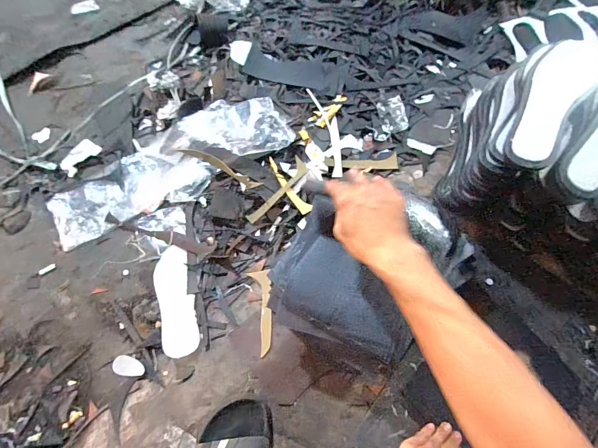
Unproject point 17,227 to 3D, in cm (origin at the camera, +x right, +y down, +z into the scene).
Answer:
(-59.9, 0.8, 67.3)

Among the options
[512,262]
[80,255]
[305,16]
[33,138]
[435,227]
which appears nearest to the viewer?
[435,227]

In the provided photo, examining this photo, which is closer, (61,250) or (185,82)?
(61,250)

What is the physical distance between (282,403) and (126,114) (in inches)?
27.68

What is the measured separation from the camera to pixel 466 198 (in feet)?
1.853

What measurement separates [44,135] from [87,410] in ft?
2.019

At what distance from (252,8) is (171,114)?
432 mm

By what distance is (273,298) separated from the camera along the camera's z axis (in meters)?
0.475

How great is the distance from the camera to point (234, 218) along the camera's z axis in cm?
68.5

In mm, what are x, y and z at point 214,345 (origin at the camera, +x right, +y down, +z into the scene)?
(-155, 223, 580)

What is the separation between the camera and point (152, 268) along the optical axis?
0.651 metres

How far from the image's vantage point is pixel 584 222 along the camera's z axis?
469 millimetres

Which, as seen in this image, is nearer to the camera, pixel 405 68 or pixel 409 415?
pixel 409 415

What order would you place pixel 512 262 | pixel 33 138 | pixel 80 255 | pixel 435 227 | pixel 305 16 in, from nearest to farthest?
pixel 435 227 < pixel 512 262 < pixel 80 255 < pixel 33 138 < pixel 305 16

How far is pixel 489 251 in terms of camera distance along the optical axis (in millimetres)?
578

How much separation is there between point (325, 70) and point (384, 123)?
19.4cm

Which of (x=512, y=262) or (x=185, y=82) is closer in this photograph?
(x=512, y=262)

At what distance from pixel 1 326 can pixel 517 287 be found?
0.968m

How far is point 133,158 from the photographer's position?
2.340 ft

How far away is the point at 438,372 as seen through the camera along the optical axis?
0.300 meters

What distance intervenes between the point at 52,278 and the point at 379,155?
748mm

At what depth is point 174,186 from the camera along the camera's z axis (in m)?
0.704

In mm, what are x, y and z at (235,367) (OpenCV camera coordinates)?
(-110, 248, 547)
